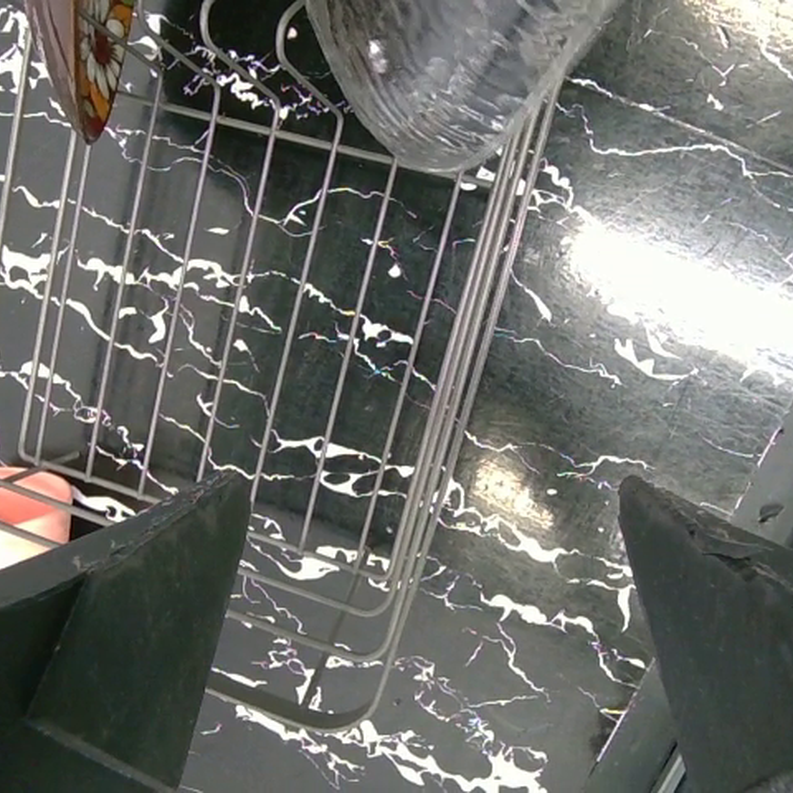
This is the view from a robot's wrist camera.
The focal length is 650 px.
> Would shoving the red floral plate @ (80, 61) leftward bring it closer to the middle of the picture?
No.
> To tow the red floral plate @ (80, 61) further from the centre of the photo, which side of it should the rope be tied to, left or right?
Left.
